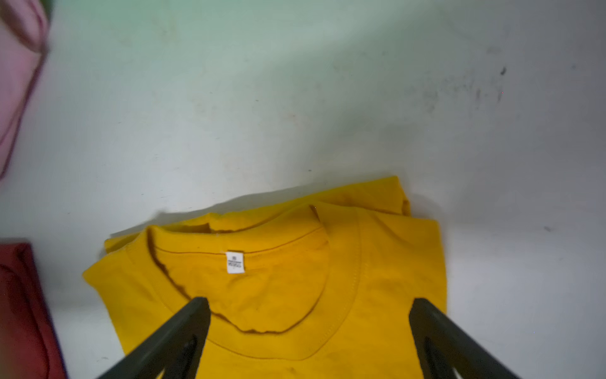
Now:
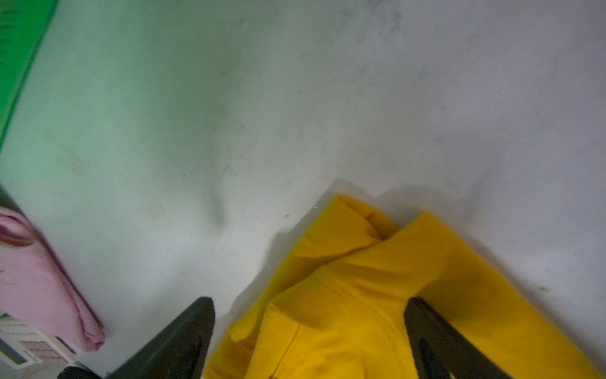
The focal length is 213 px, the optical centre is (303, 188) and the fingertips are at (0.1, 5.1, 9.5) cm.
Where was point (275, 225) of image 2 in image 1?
[295, 173]
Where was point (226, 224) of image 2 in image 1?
[259, 152]
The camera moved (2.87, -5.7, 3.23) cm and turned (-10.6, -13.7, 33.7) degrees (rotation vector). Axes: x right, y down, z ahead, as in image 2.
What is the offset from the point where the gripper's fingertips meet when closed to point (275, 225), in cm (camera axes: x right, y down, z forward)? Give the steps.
Match in image 1: (295, 173)
Lens distortion: small
Without the rotation = (295, 173) rotated by (10.6, 13.7, -33.7) degrees = (325, 126)
Parallax in y = 126 − 225 = -99 px
Pixels from centre = 126 − 188 = -62 px
Depth = (focal length × move down − pixels from centre × move ahead) ÷ parallax = (213 × (-5.7) − (-62) × 3.23) ÷ (-99) = (-1214.1 − (-200.26)) ÷ (-99) = -1013.84 ÷ (-99) = 10.2 cm
Right of the camera = (x − centre x) × depth ÷ focal length = (275 − 303) × 10.2 ÷ 213 = -1.3 cm
Down from the camera = (y − centre y) × depth ÷ focal length = (225 − 188) × 10.2 ÷ 213 = 1.8 cm
From the fingertips = (right, down, depth) − fingertips = (-1.3, 1.8, 10.2) − (0.1, 5.1, 9.5) = (-1.4, -3.3, 0.7) cm
Between the fingers? no
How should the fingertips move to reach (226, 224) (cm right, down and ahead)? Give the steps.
Match in image 1: (259, 152)
Lens distortion: small
Without the rotation = (259, 152) rotated by (10.6, 13.7, -33.7) degrees = (283, 130)
Parallax in y = 130 − 224 = -94 px
Pixels from centre = 130 − 188 = -58 px
Depth = (focal length × move down − pixels from centre × move ahead) ÷ parallax = (213 × (-5.7) − (-58) × 3.23) ÷ (-94) = (-1214.1 − (-187.34)) ÷ (-94) = -1026.76 ÷ (-94) = 10.9 cm
Right of the camera ≈ -4.0 cm
Down from the camera ≈ 1.7 cm
From the fingertips = (right, down, depth) − fingertips = (-4.0, 1.7, 10.9) − (0.1, 5.1, 9.5) = (-4.1, -3.4, 1.4) cm
Between the fingers? no
